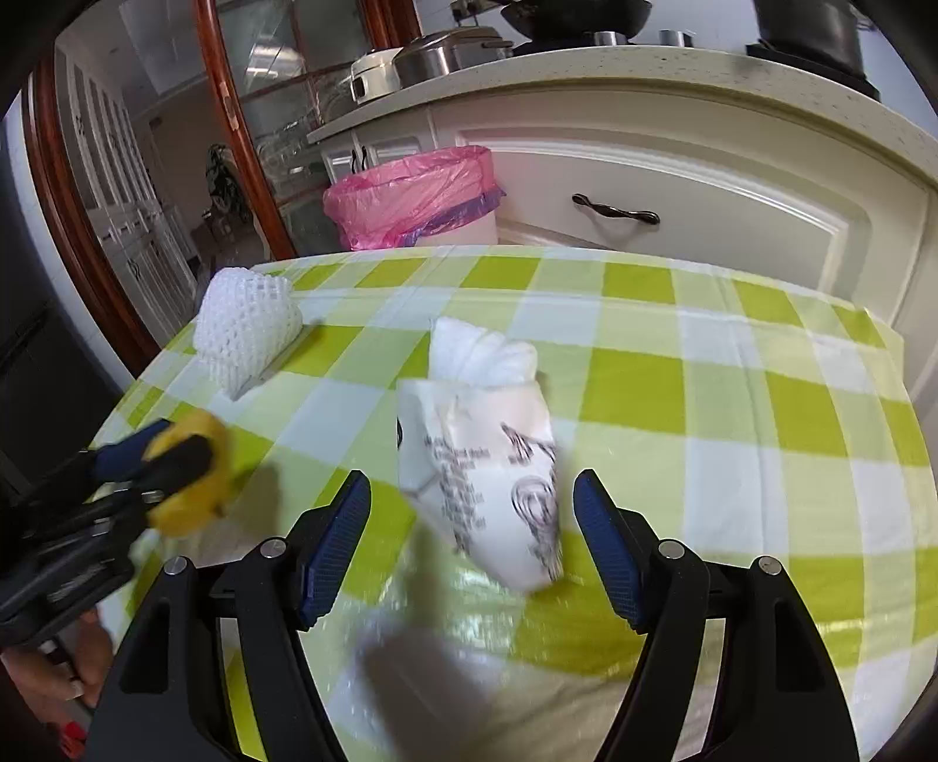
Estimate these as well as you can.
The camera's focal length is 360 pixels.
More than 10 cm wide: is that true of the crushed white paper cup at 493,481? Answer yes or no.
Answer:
No.
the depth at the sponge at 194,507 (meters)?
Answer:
0.124 m.
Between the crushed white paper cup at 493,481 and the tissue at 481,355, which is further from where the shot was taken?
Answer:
The tissue.
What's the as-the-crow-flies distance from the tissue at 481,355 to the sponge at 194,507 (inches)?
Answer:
6.1 in.
